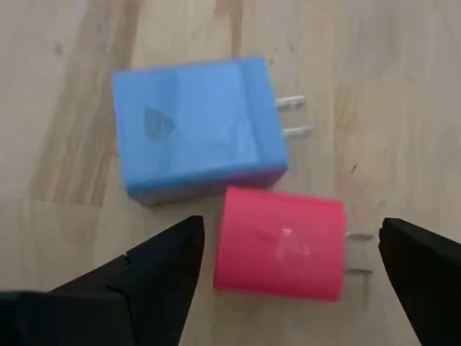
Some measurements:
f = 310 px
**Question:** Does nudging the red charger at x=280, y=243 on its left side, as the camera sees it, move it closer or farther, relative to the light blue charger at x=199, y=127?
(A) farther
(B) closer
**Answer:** A

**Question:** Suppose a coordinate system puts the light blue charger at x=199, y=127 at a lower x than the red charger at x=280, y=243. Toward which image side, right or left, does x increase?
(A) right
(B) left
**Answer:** A

